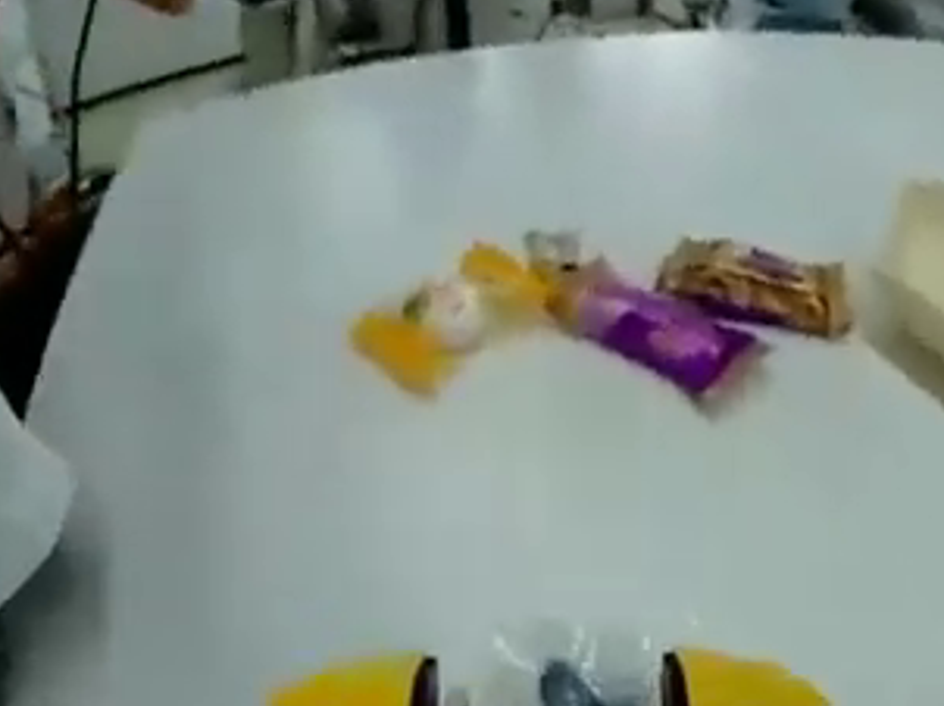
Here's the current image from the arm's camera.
Looking at the image, the pale hexagonal tray @ [939, 217] is positioned relative to the purple wrapper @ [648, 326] in this vertical direction: up.
The purple wrapper is placed, relative to the pale hexagonal tray @ [939, 217], to the left in this shot.
